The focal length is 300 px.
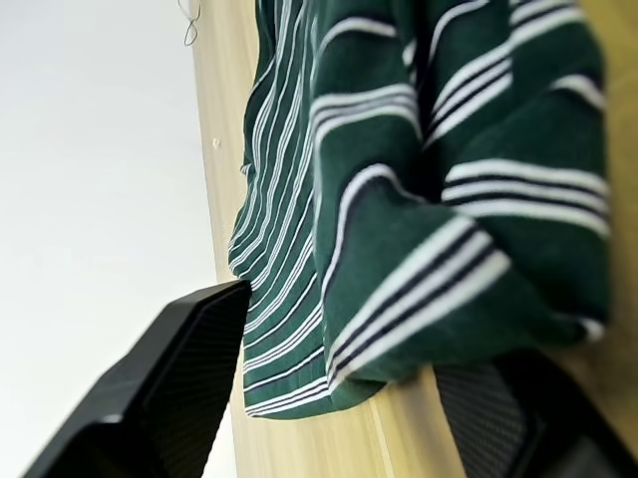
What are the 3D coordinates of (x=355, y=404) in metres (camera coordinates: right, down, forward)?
(0.012, 0.058, 0.119)

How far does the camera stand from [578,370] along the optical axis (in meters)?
0.063

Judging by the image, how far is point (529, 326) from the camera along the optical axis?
0.181 ft

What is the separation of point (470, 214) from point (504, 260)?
1.3 centimetres

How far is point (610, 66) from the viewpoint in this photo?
0.199ft

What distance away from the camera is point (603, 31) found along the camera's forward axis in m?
0.060

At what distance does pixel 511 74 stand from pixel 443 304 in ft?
0.177

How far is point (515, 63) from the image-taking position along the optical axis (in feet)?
0.219

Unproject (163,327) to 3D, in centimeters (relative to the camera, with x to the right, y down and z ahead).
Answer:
(-3.4, 1.5, 6.5)

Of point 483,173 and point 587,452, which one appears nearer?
point 587,452

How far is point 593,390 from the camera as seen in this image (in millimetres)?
61

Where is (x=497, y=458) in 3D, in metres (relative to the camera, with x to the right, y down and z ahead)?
(0.032, 0.037, 0.056)

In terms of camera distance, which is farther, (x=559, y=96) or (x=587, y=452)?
(x=559, y=96)

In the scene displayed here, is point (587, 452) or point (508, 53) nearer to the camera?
point (587, 452)

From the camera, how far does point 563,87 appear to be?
6.3 cm

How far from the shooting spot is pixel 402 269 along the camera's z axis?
0.069m

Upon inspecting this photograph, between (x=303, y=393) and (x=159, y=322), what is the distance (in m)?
0.119

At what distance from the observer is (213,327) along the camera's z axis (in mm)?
72

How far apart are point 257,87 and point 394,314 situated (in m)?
0.233
